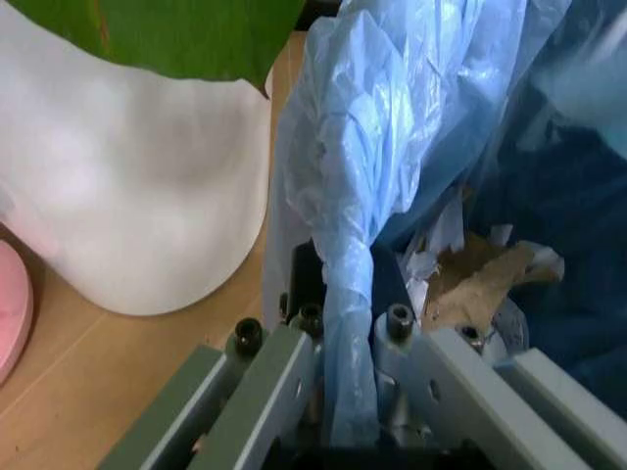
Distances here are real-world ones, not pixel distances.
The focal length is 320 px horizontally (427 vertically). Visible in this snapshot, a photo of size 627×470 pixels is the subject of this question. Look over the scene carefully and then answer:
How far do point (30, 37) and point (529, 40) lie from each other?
10.42 inches

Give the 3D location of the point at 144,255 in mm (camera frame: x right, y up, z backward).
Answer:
(-182, -16, -344)

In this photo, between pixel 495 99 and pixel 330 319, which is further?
pixel 495 99

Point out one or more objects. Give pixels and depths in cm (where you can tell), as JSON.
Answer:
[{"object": "brown wrapper", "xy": [470, 283], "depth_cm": 18.7}, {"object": "crinkly light-blue bag", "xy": [430, 147]}]

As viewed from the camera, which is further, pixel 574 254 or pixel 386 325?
pixel 574 254

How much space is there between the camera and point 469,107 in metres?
0.15

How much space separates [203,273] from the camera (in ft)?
1.38

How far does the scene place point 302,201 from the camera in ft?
0.36

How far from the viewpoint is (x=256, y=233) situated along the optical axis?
19.16 inches

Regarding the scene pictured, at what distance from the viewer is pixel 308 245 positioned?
0.12 meters

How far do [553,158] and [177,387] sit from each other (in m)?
0.21

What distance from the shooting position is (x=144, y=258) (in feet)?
1.14

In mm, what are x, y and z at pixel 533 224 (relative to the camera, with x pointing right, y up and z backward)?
(141, 5, -201)

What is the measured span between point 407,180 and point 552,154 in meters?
0.12

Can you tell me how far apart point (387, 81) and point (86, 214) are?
289 mm

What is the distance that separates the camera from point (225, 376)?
82 millimetres

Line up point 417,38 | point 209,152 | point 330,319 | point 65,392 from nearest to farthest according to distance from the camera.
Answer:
point 330,319, point 417,38, point 209,152, point 65,392

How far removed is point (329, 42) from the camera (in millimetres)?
107
